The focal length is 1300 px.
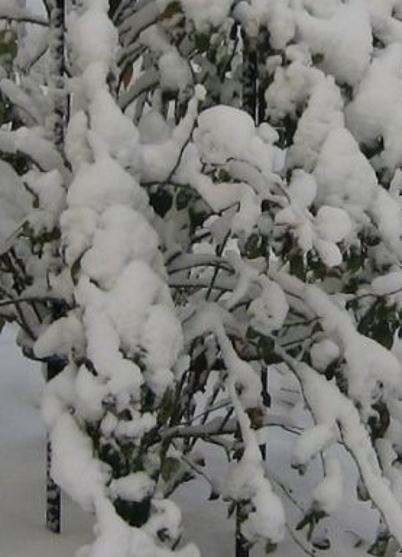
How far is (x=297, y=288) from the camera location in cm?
250

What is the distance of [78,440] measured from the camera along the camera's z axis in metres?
2.17

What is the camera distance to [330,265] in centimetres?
207

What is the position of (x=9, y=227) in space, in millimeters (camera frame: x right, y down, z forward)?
(-381, -100, 2566)

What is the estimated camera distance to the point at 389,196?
7.51 feet

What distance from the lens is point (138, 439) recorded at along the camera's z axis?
2.14m

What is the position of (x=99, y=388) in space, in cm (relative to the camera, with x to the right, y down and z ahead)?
(-17, 18, 213)

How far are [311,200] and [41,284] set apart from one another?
0.66 meters

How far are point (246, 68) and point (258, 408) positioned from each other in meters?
0.63

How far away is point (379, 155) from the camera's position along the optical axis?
2311 millimetres

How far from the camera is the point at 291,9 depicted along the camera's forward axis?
2.30 m

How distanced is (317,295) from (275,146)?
0.32 metres

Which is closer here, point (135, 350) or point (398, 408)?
point (135, 350)

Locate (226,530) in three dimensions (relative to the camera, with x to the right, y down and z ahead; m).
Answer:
(0.06, 0.57, 2.97)

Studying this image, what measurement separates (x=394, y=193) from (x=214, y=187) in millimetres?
574

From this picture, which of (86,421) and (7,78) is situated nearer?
(86,421)

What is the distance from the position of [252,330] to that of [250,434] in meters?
0.26

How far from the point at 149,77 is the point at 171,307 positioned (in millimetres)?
613

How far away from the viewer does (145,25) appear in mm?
2510

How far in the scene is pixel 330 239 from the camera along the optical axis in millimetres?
2124

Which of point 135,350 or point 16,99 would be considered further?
point 16,99
